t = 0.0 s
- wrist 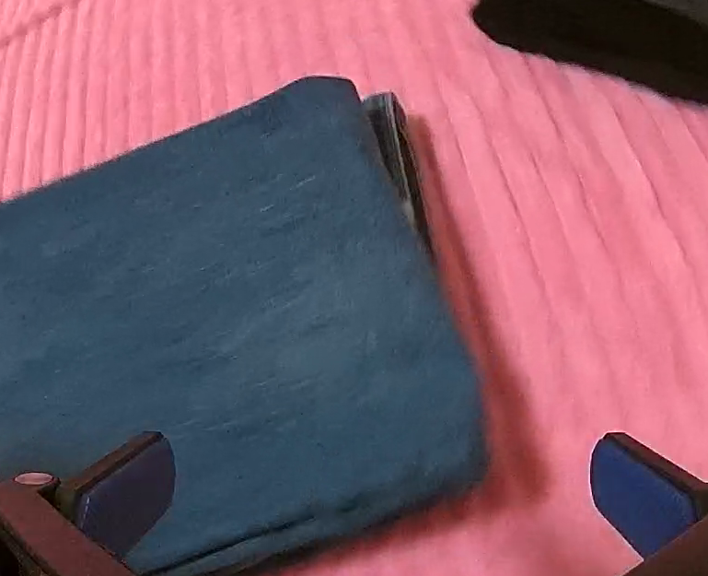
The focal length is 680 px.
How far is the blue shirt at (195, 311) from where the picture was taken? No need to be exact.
32 cm
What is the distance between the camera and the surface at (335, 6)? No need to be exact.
40 cm
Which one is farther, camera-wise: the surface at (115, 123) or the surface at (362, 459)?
The surface at (115, 123)
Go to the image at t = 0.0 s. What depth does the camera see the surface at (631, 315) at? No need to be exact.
29 cm
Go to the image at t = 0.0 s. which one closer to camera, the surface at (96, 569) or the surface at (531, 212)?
The surface at (96, 569)
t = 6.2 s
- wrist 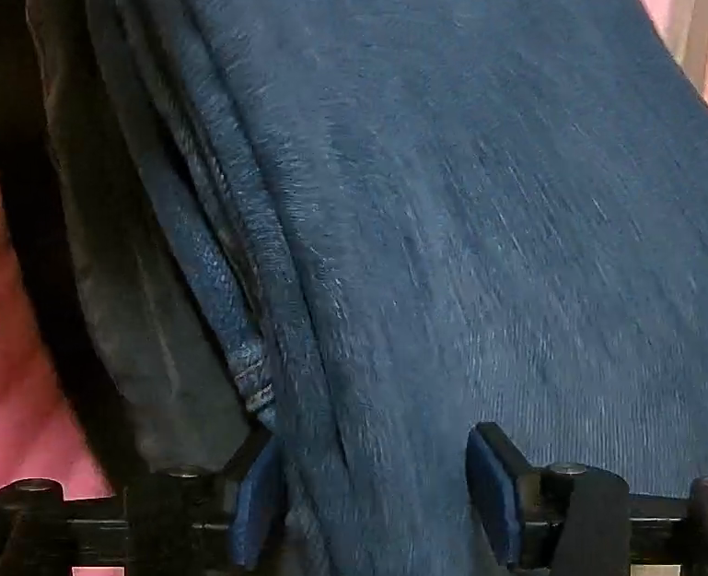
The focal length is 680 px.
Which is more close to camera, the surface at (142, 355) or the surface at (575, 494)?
The surface at (575, 494)
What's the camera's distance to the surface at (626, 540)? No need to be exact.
8 cm
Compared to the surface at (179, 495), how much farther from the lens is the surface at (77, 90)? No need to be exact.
13 cm
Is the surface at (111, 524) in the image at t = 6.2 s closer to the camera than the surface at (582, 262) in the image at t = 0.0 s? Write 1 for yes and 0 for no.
1
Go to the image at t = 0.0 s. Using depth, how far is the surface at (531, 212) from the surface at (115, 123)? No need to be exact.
27 cm
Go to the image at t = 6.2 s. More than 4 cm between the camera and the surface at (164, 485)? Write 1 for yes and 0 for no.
1
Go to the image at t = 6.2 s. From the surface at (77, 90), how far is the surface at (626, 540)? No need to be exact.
21 cm
